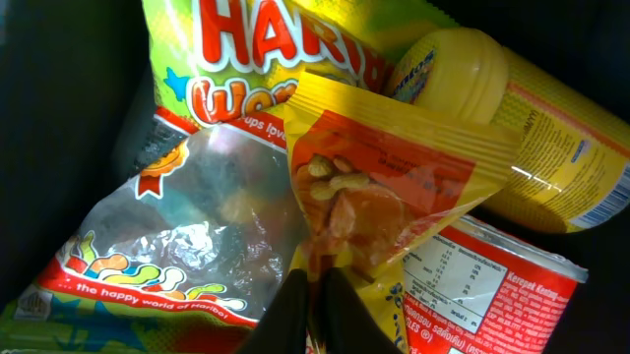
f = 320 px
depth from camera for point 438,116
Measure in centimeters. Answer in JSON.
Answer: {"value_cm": 8.4}
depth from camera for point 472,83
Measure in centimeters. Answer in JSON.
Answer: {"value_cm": 10.0}
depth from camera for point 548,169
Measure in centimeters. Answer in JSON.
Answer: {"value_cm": 10.8}
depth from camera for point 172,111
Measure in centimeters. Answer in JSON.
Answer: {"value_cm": 11.8}
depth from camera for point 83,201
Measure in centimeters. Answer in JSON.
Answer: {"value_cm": 11.9}
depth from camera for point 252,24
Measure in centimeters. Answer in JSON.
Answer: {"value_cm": 10.9}
